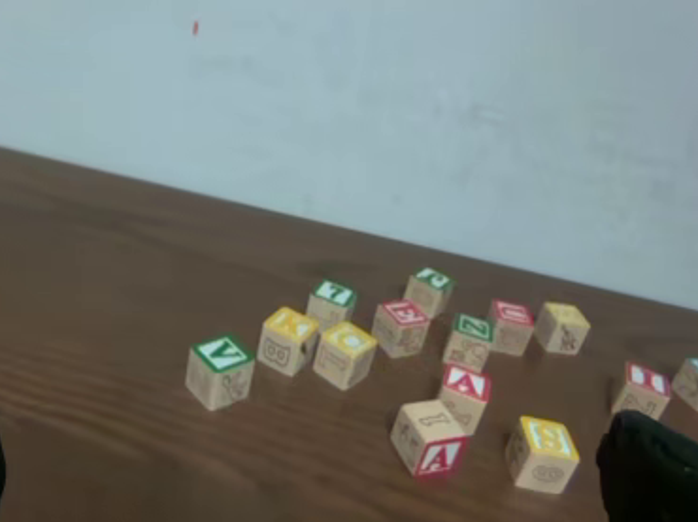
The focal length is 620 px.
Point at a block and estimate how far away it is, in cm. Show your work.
Pixel: (429, 438)
Edges: (403, 405), (451, 472)
Size in the image = √((451 - 403)² + (472 - 405)²) = 82 px
Actual size ≈ 5.0 cm
Distance from the camera = focal length · actual size / size in the image = 620 · 5.0 / 82 = 37.8 cm
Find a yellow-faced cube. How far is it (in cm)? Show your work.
Pixel: (344, 358)
Edges: (327, 380), (360, 330)
Size in the image = √((360 - 327)² + (380 - 330)²) = 60 px
Actual size ≈ 4.1 cm
Distance from the camera = focal length · actual size / size in the image = 620 · 4.1 / 60 = 42.4 cm
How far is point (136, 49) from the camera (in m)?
0.602
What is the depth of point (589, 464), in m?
0.397
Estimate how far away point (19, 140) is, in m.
0.660
